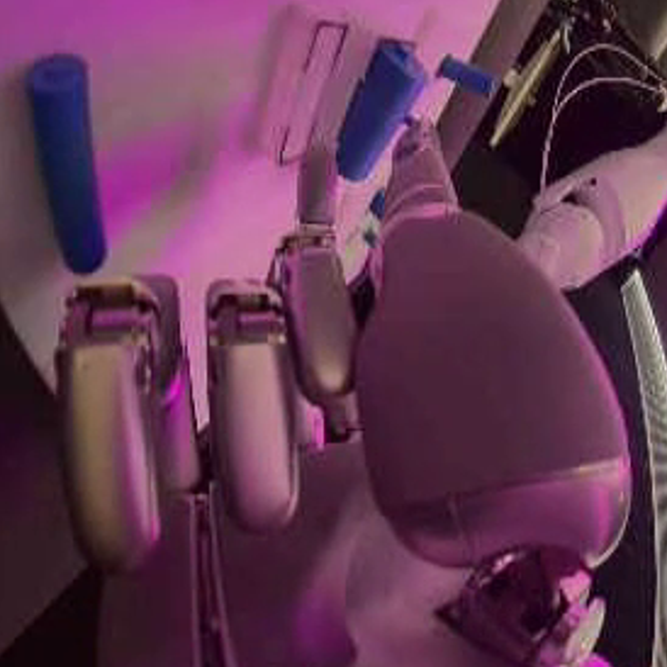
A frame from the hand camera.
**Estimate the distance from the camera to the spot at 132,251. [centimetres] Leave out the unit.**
11.5

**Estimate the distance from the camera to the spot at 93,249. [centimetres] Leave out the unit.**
8.0

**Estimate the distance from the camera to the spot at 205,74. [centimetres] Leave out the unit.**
8.8

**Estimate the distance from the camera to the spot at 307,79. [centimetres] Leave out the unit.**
11.0

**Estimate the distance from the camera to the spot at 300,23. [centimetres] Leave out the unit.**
9.5

